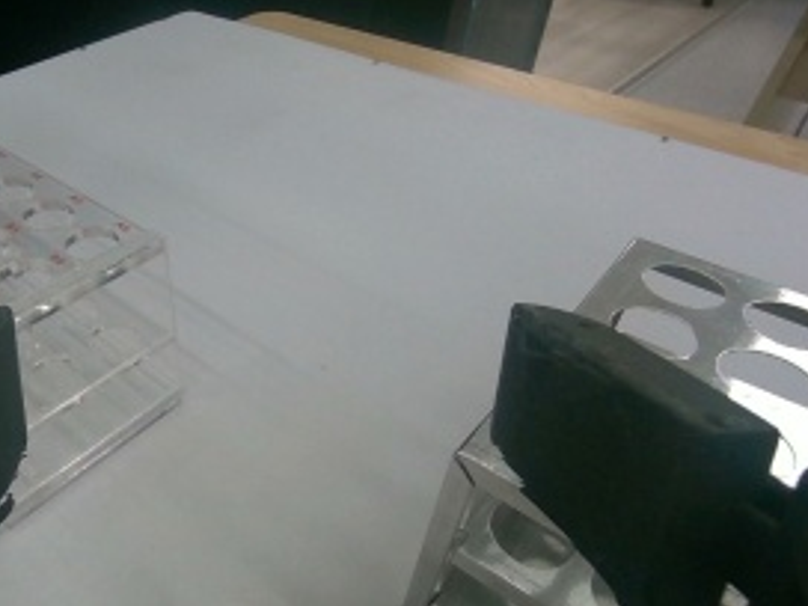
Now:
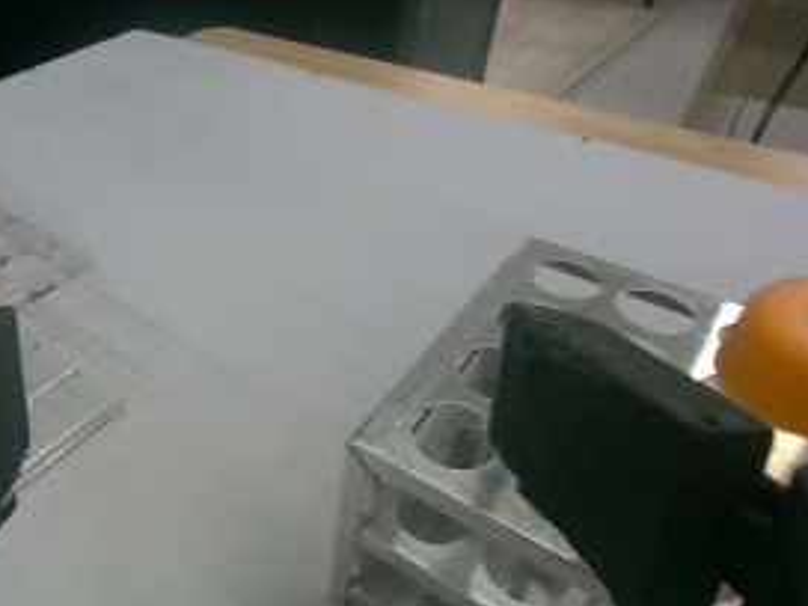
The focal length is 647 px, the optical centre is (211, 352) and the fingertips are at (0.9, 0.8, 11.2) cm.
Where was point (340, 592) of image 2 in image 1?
out of view
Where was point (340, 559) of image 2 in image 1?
[422, 575]
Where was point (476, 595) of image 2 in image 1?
out of view
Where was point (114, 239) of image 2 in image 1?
[174, 224]
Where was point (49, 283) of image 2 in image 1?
[119, 267]
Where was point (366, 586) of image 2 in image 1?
[449, 605]
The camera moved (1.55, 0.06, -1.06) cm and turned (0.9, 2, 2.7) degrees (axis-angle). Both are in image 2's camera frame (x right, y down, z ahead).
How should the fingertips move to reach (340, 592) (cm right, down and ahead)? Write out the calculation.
In image 1: out of view, so can't triangulate
Estimated depth ~ 18.5 cm
Right of the camera = (x - centre x) * depth / focal length = (340 - 211) * 18.5 / 647 = 3.7 cm
Down from the camera = (y - centre y) * depth / focal length = (592 - 352) * 18.5 / 647 = 6.9 cm
From the fingertips = (right, down, depth) - fingertips = (3.7, 6.9, 18.5) - (0.9, 0.8, 11.2) = (2.8, 6.1, 7.3) cm
Between the fingers? no
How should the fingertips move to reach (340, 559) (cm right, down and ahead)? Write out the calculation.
In image 1: (422, 575)
Lens distortion: small
Without the rotation = (422, 575) rotated by (-0.9, -2, -2.7) degrees = (409, 574)
Shift in x = 409 - 340 = 69 px
Pixels from centre = 409 - 211 = 198 px
Depth = (focal length * move right - pixels from centre * move ahead) / shift = (647 * 1.55 - 198 * (-1.06)) / 69 = (1002.85 - (-209.88)) / 69 = 1212.73 / 69 = 17.6 cm
Right of the camera = (x - centre x) * depth / focal length = (340 - 211) * 17.6 / 647 = 3.5 cm
Down from the camera = (y - centre y) * depth / focal length = (559 - 352) * 17.6 / 647 = 5.6 cm
From the fingertips = (right, down, depth) - fingertips = (3.5, 5.6, 17.6) - (0.9, 0.8, 11.2) = (2.6, 4.8, 6.4) cm
Between the fingers? no
